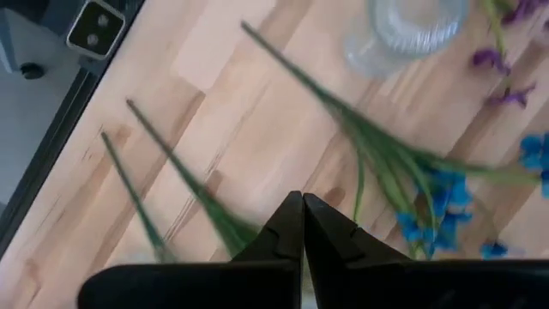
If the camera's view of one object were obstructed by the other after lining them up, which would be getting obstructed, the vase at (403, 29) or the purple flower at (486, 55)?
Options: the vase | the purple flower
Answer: the purple flower
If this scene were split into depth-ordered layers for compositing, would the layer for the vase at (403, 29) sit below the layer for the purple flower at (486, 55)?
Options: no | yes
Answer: no
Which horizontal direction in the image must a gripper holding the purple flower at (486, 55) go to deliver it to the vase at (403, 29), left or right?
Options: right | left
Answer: left
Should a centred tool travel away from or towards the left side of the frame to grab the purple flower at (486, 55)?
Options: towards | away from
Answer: away from
